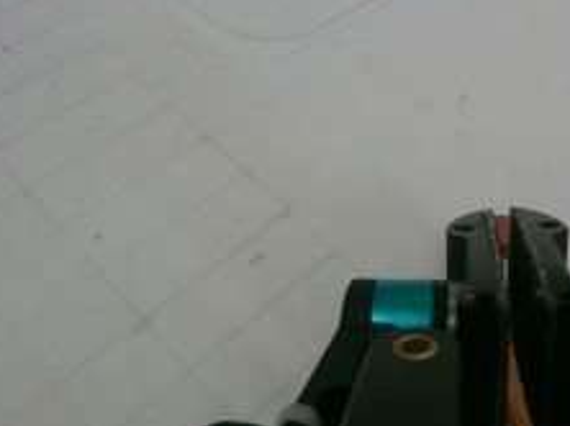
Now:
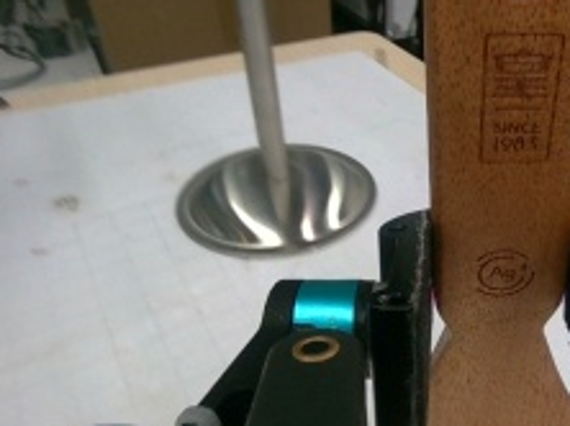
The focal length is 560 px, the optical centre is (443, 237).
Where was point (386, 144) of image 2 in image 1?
out of view
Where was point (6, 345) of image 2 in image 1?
out of view
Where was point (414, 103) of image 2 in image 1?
out of view
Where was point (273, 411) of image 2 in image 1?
on the gripper
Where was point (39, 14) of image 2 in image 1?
out of view
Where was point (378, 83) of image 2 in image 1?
out of view
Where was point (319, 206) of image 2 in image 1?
out of view
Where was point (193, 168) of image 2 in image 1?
out of view
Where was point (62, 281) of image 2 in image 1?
out of view
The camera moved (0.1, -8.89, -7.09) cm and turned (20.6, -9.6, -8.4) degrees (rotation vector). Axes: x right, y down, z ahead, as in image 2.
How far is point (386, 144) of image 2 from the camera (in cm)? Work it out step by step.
Same point in image 1: out of view, so can't triangulate
Depth ≈ 50.1 cm
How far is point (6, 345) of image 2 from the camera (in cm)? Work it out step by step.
Same point in image 1: out of view, so can't triangulate
Depth ≈ 30.6 cm
